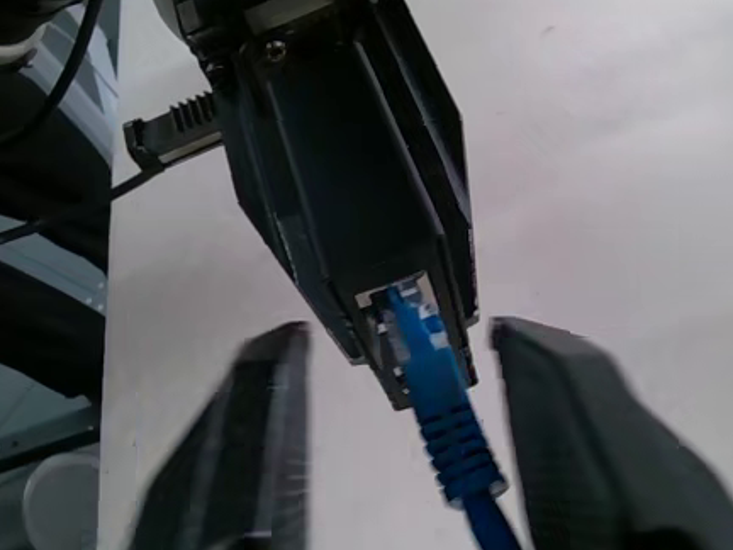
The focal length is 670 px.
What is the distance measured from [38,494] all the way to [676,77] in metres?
0.41

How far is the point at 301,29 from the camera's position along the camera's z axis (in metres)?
0.12

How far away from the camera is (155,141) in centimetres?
17.6

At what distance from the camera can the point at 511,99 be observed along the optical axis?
0.33 m

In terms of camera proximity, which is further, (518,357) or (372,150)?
(372,150)

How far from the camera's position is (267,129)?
0.12 meters

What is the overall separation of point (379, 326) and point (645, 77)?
0.843ft

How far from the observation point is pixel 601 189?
11.19 inches

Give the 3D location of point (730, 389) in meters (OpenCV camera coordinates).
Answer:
(0.122, 0.038, 0.225)

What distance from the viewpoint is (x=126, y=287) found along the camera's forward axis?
341 millimetres

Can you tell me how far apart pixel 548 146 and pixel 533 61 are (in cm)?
5.8

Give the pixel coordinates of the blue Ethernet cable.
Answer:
[445, 411]

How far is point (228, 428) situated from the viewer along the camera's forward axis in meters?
0.07

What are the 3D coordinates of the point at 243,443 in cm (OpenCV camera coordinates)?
(-1.3, 1.8, 6.8)

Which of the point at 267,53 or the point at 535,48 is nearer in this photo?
the point at 267,53

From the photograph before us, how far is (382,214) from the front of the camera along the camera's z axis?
10.5 centimetres

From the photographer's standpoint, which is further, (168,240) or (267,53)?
(168,240)

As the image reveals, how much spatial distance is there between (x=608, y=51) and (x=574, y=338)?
0.28m
